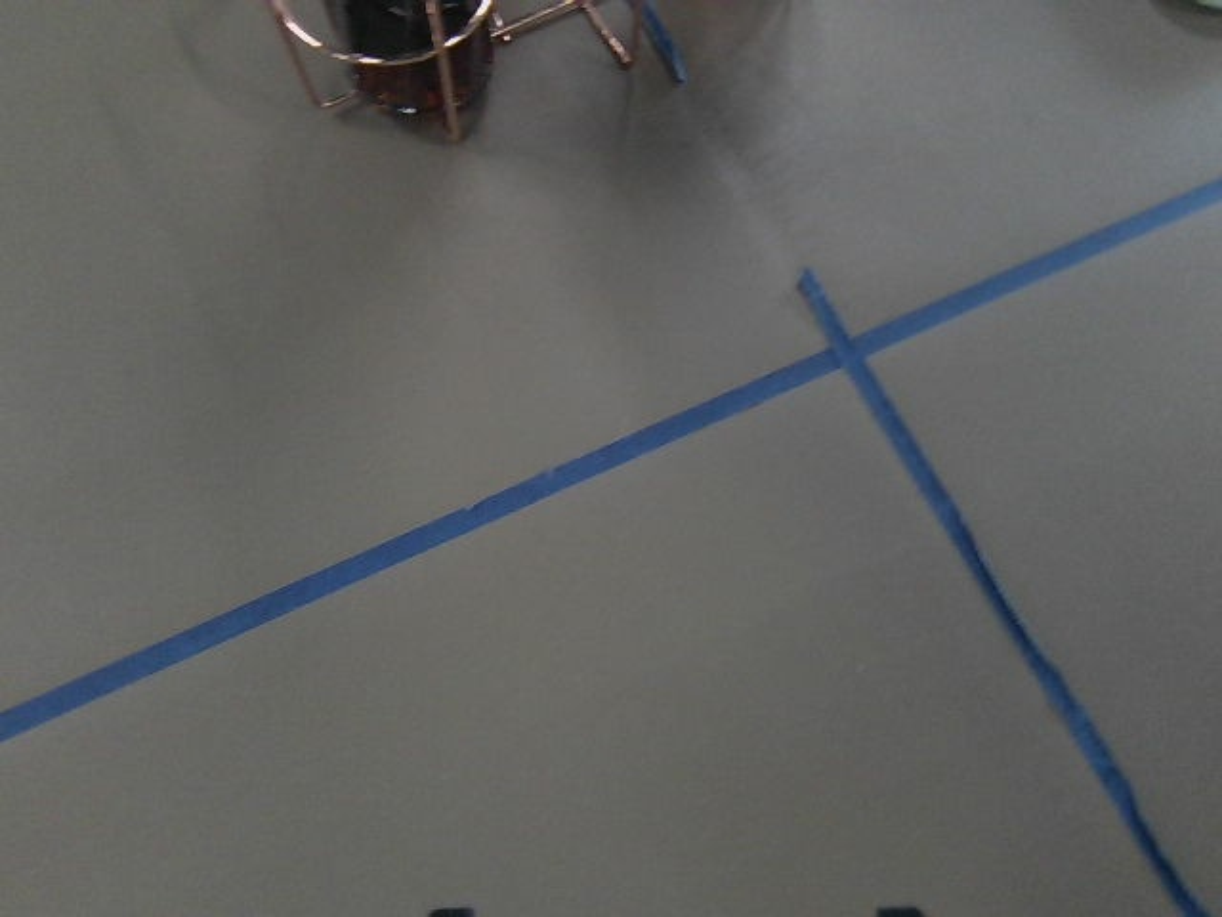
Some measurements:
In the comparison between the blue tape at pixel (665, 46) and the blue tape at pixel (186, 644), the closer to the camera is the blue tape at pixel (186, 644).
